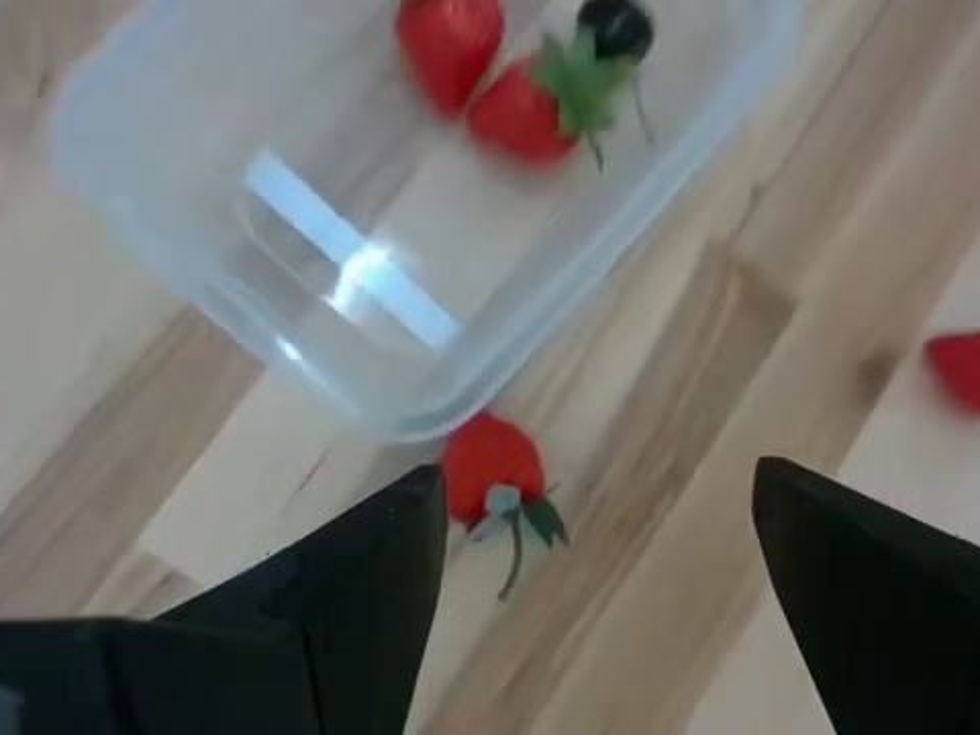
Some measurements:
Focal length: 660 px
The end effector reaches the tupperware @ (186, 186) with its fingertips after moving 12 cm left, 4 cm up and 11 cm forward.
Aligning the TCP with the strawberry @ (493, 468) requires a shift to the left.
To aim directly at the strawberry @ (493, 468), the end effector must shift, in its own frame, down.
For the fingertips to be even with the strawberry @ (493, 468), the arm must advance 7 cm.
